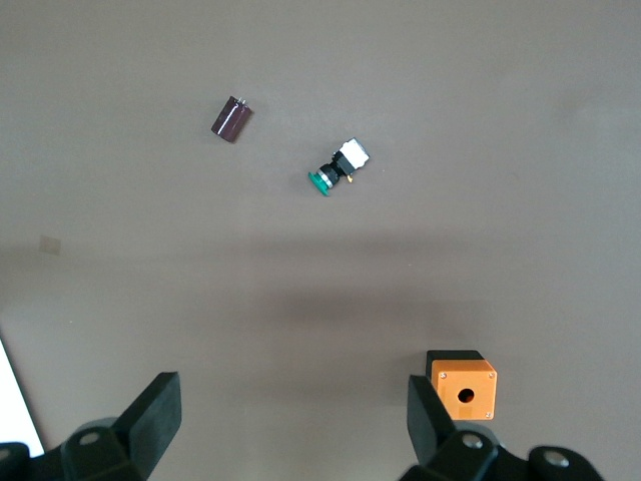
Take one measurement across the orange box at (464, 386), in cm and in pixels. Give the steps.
Actual size ≈ 7.8 cm
Edge pixels: (464, 360), (464, 419)
Apparent size = 419 - 360 = 59 px
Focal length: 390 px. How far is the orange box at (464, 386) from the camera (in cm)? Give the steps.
Depth = focal length * actual size / apparent size = 390 * 7.8 / 59 = 51.6 cm
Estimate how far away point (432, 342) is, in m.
0.57
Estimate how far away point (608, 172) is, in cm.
51.8
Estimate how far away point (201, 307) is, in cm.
56.0
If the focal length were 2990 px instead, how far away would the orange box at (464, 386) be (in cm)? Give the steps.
Depth = focal length * actual size / apparent size = 2990 * 7.8 / 59 = 395.3 cm
